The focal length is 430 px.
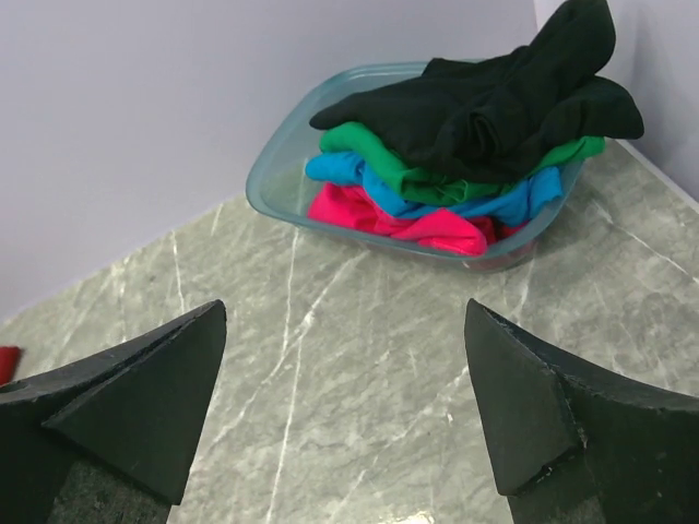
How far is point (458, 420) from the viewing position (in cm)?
34.8

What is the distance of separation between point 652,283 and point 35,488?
0.402 m

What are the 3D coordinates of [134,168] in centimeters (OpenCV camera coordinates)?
(-31.1, -12.7, 59.3)

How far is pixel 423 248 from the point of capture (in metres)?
0.350

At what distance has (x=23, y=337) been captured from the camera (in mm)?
683

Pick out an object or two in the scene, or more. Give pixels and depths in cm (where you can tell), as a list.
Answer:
- see-through blue tub (271, 177)
- green shirt (360, 142): 36.1 cm
- blue shirt (341, 169): 40.2 cm
- black shirt (481, 104): 33.4 cm
- pink shirt (377, 216)

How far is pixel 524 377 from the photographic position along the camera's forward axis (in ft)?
0.307

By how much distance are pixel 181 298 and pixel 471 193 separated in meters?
0.420

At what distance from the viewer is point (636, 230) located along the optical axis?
14.76 inches

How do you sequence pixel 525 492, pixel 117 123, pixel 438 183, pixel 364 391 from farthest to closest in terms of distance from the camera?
1. pixel 117 123
2. pixel 364 391
3. pixel 438 183
4. pixel 525 492

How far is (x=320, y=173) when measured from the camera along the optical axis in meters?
0.447

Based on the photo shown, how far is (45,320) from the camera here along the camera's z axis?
2.244 feet

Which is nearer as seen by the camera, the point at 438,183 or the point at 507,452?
the point at 507,452

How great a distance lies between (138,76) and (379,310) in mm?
399

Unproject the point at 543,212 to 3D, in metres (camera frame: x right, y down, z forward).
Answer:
(0.145, -0.037, 0.335)

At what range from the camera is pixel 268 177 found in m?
0.517

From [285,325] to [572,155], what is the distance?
0.325m

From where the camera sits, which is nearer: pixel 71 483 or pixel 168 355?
pixel 71 483
